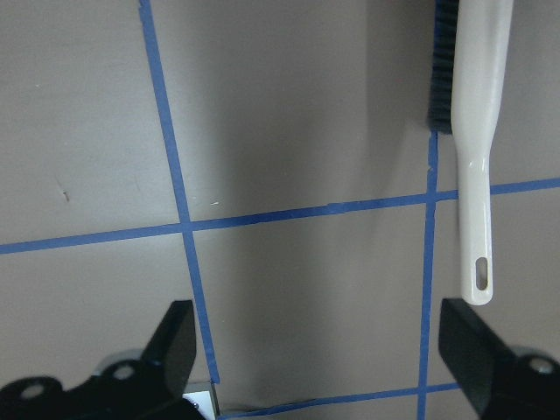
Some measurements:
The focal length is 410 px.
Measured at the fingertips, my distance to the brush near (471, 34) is 24.9 cm.
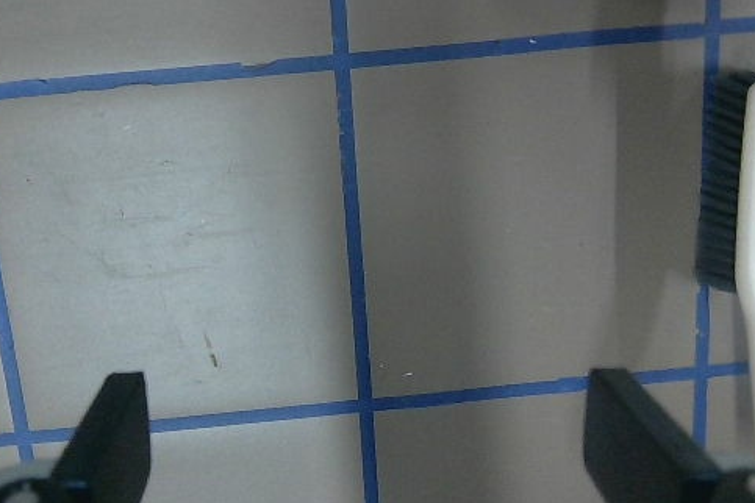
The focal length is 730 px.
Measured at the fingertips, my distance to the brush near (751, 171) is 37.9 cm.
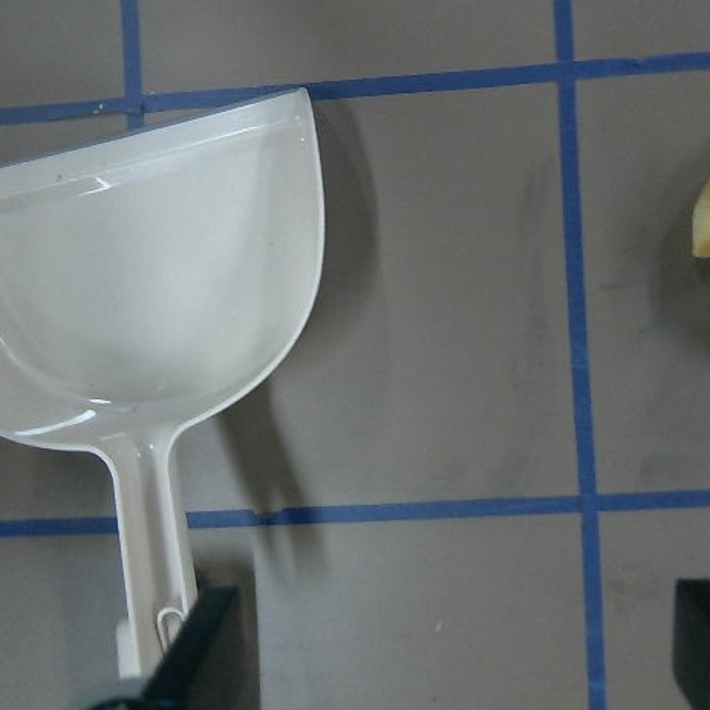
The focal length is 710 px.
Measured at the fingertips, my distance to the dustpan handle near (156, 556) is 22.0 cm.
